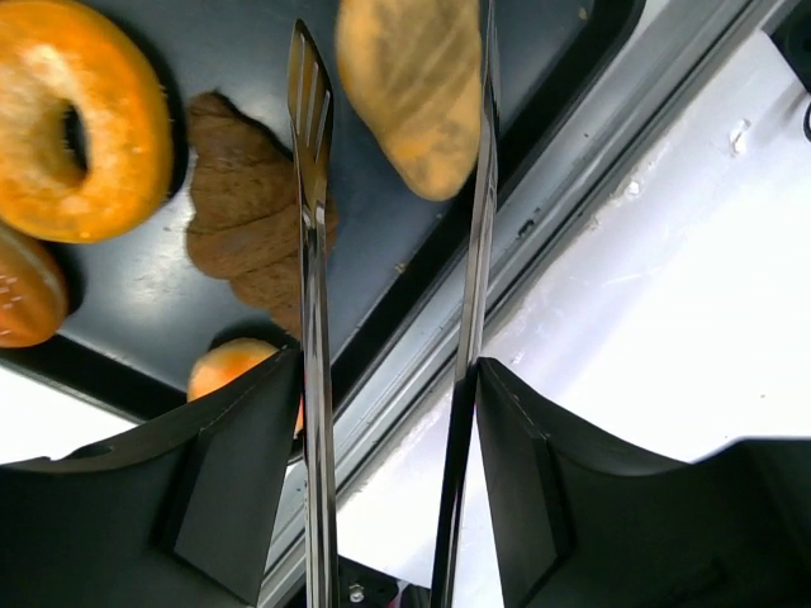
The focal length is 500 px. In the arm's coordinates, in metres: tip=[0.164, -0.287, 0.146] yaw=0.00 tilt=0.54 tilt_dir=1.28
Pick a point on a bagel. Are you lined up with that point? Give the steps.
Bagel: at (32, 281)
Spot straight below the gripper: (354, 251)
Offset right in the picture ~ -0.151 m
Offset up in the picture ~ -0.002 m
Picture right, in the arm's axes = (cos(yaw), sin(yaw)) = (cos(0.00), sin(0.00)) = (1.000, 0.000)
Picture up, in the arm's axes = (-sin(yaw), cos(yaw)) = (0.000, 1.000)
Move = offset right * picture right + offset up * picture up = -0.151 * (1.000, 0.000) + (-0.002) * (0.000, 1.000) = (-0.151, -0.002) m
New position = tip + move = (0.164, -0.287) + (-0.151, -0.002) = (0.013, -0.289) m
Distance to move = sqrt((-0.151)**2 + (-0.002)**2) = 0.151 m
Lined up (within 0.02 m)? 0.151 >= 0.02, so no
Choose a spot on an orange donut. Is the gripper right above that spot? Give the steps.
Orange donut: at (66, 57)
Spot straight below the gripper: (354, 251)
Offset right in the picture ~ -0.112 m
Offset up in the picture ~ 0.090 m
Picture right, in the arm's axes = (cos(yaw), sin(yaw)) = (cos(0.00), sin(0.00)) = (1.000, 0.000)
Picture up, in the arm's axes = (-sin(yaw), cos(yaw)) = (0.000, 1.000)
Move = offset right * picture right + offset up * picture up = -0.112 * (1.000, 0.000) + 0.090 * (0.000, 1.000) = (-0.112, 0.090) m
New position = tip + move = (0.164, -0.287) + (-0.112, 0.090) = (0.052, -0.197) m
Distance to move = sqrt((-0.112)**2 + 0.090**2) = 0.144 m
Lined up (within 0.02 m)? 0.144 >= 0.02, so no
